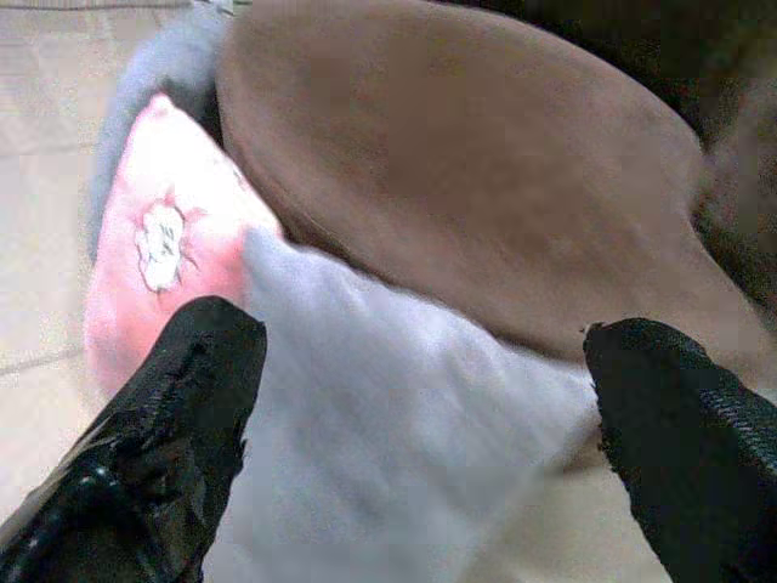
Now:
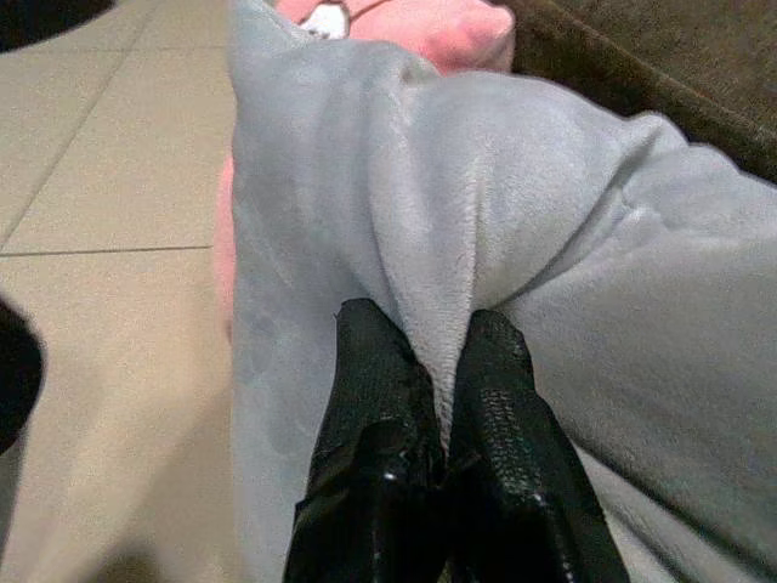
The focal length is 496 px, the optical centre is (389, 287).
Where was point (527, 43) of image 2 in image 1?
[292, 224]
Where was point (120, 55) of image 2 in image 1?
out of view
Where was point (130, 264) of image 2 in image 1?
out of view
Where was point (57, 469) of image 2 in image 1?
out of view
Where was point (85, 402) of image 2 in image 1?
out of view
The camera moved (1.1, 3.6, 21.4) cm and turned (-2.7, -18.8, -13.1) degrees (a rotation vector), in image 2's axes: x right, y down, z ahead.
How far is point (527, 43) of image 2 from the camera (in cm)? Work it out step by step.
Match in image 1: (292, 224)
Lens distortion: small
Without the rotation = (292, 224) rotated by (2.7, 18.8, 13.1) degrees = (474, 199)
Parallax in y = 199 - 43 = 156 px
Pixels from centre = 199 - 287 = -88 px
Depth = (focal length * move down - pixels from centre * move ahead) / parallax = (496 * 3.6 - (-88) * 21.4) / 156 = (1785.6 - (-1883.2)) / 156 = 3668.8 / 156 = 23.5 cm
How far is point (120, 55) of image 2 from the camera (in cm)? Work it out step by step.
Match in image 1: out of view, so can't triangulate
Estimated depth: about 100.0 cm
